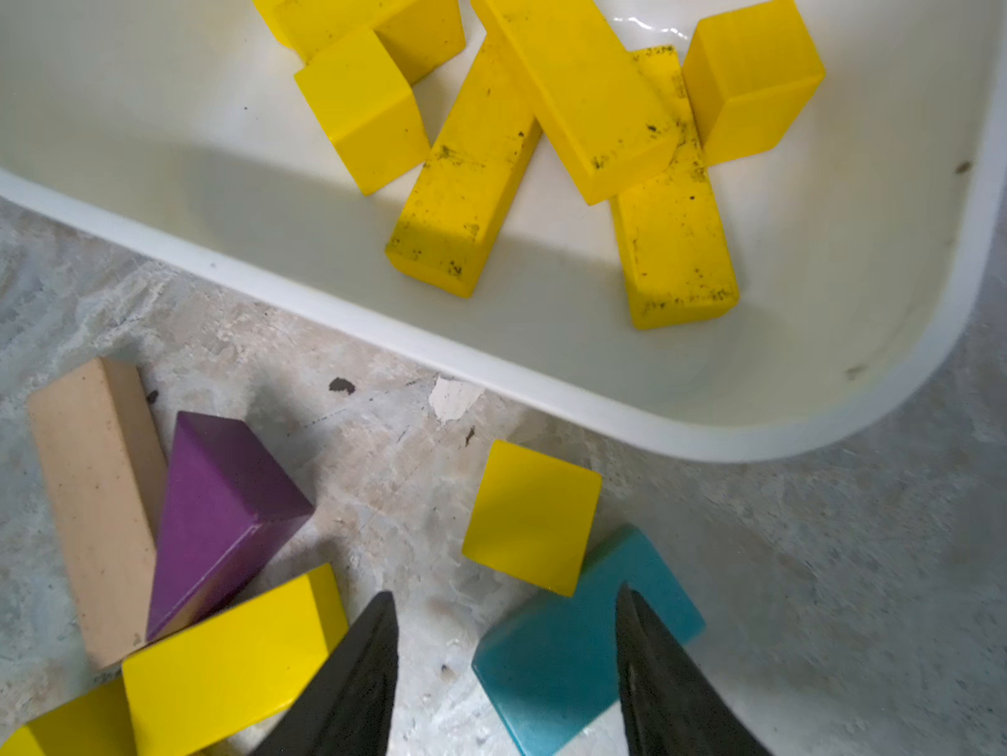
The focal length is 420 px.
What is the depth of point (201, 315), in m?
0.16
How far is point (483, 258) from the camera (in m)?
0.14
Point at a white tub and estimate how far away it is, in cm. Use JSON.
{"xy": [123, 114], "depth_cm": 14.3}
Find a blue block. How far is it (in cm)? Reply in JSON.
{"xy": [547, 654], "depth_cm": 11.6}
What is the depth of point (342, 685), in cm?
6.8
